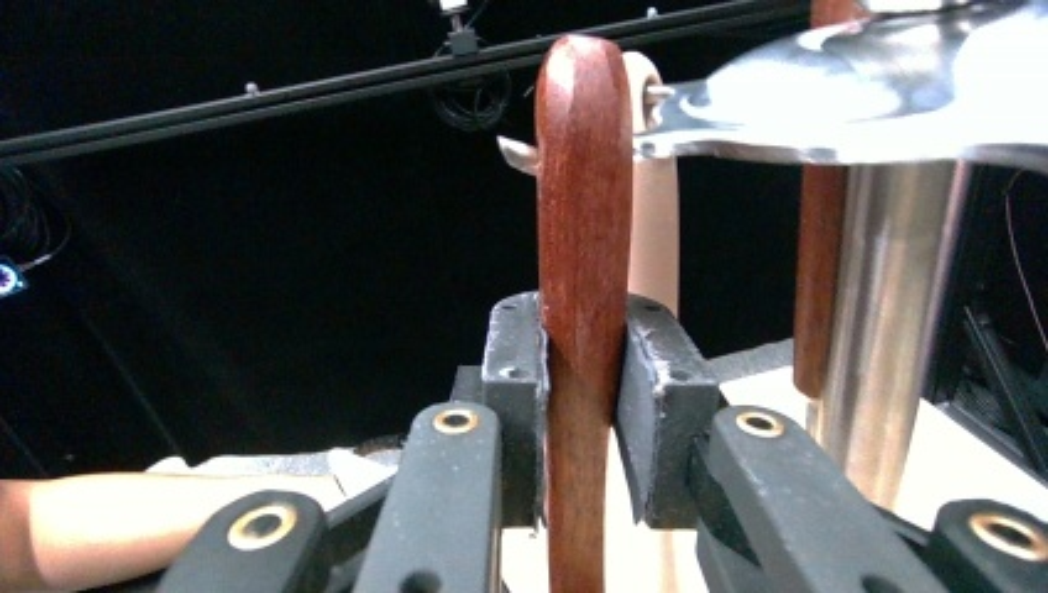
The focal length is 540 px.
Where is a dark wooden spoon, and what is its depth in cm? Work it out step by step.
Position in the image: (582, 211)
Edges: (542, 316), (623, 313)
Size in pixels = √((623 - 542)² + (316 - 313)²) = 81 px
True size ≈ 1.3 cm
Distance from the camera = focal length × true size / size in pixels = 540 × 1.3 / 81 = 8.7 cm
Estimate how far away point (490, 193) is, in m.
1.048
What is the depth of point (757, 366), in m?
1.251
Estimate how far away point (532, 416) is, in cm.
7.7
